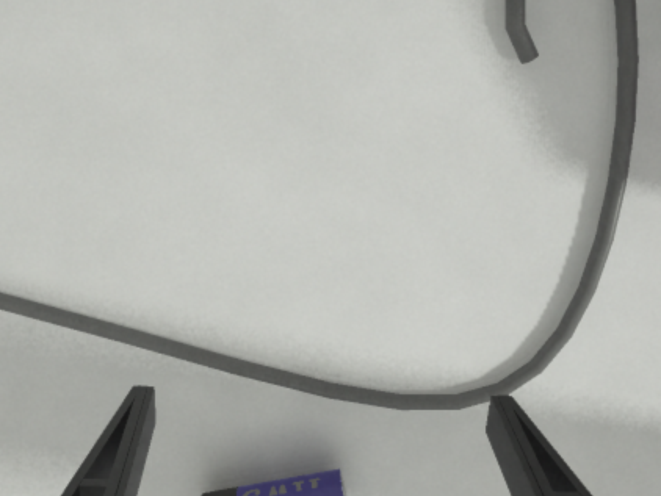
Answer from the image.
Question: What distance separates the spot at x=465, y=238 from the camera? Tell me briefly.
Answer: 248 millimetres, roughly.

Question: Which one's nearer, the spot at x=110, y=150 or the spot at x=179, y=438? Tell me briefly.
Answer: The spot at x=110, y=150 is the nearer one.

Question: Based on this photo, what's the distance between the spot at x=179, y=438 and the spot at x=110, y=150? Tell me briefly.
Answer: approx 106 millimetres

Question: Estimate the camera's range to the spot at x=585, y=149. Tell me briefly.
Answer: About 240 millimetres from the camera.

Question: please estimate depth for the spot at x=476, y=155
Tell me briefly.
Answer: Depth: 238 millimetres.

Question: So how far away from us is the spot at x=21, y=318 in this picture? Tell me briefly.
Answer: I'd estimate 246 millimetres.

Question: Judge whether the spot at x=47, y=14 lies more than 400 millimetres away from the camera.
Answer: no

